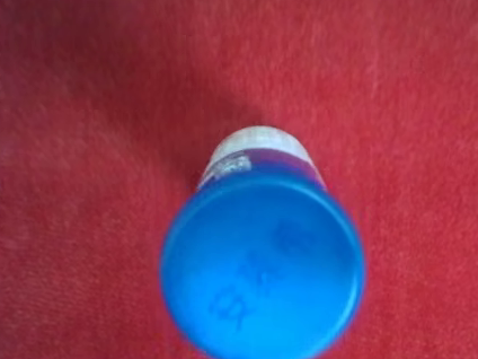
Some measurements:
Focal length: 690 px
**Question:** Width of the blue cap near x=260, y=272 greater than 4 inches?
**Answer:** no

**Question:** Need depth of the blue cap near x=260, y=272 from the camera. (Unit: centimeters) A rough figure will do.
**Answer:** 17

